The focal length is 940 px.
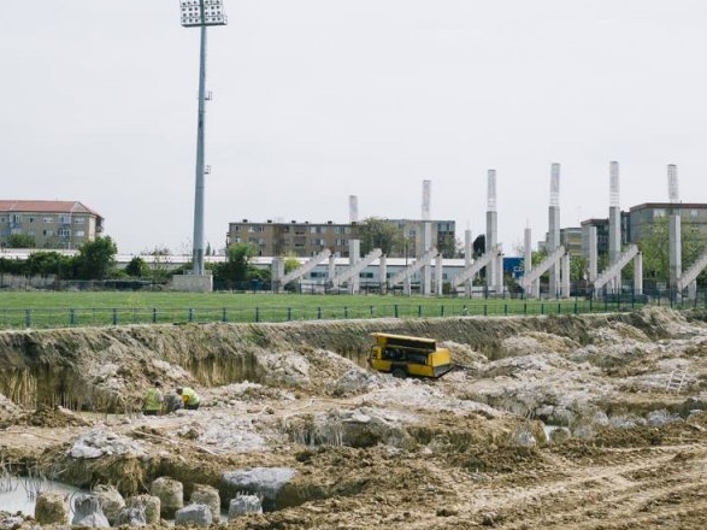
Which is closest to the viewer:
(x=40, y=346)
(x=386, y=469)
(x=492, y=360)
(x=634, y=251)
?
(x=386, y=469)

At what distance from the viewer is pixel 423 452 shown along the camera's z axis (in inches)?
818

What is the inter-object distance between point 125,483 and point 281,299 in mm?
42452

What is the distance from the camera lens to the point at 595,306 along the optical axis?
6025 centimetres

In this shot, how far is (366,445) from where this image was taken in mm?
21965

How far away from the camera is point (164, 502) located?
54.0 feet

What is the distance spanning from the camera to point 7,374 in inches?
1076

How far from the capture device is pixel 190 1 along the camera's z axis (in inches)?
2988

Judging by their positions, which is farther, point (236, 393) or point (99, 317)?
point (99, 317)

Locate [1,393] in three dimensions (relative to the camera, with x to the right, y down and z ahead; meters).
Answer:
(-9.86, 3.57, 26.50)

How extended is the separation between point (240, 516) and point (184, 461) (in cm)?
422

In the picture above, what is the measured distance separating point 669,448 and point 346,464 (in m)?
6.77

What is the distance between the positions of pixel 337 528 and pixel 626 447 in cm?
890

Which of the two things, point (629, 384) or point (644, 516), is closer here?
point (644, 516)

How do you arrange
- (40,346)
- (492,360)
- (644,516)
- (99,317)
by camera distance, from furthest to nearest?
(492,360)
(99,317)
(40,346)
(644,516)

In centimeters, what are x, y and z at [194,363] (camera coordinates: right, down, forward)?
(-538, 328, 3200)

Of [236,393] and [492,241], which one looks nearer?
[236,393]

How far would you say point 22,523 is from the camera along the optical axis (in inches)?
553

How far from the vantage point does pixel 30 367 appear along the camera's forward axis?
27.9 metres

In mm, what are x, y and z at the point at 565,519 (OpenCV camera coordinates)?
(3018, 3613, 13861)

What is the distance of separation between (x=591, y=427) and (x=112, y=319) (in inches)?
684

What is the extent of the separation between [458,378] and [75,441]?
17019 millimetres

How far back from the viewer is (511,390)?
28.9m
